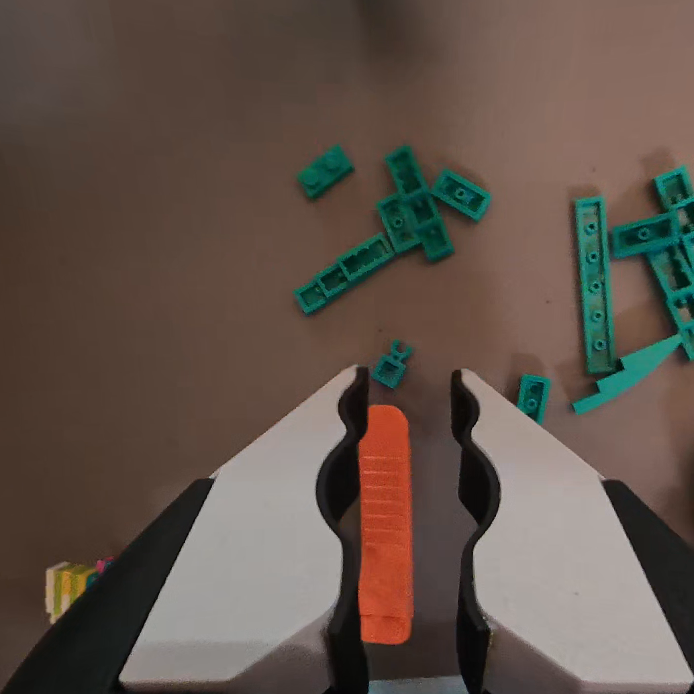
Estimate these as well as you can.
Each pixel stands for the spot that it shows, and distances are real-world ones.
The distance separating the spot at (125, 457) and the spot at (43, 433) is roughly 34 mm.
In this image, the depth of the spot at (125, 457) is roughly 197 mm.
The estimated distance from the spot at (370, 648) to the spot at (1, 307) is 177 mm.
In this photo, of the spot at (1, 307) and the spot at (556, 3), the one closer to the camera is the spot at (556, 3).
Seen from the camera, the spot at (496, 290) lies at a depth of 158 mm.
